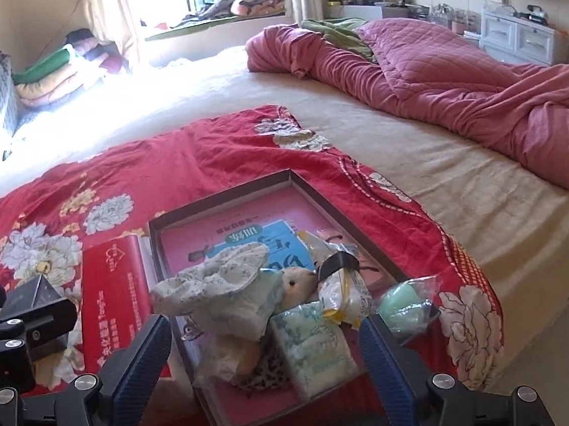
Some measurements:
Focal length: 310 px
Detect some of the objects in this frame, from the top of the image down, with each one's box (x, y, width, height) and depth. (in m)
1. green item in plastic: [300, 18, 76, 45], 1.006 m
2. green item in plastic: [12, 45, 62, 39], 1.345 m
3. yellow plastic package: [297, 231, 75, 98], 0.239 m
4. red box: [81, 234, 71, 139], 0.243 m
5. white cloth: [150, 242, 119, 73], 0.245 m
6. plush toy: [274, 267, 44, 47], 0.286 m
7. green item in plastic: [379, 281, 44, 38], 0.258 m

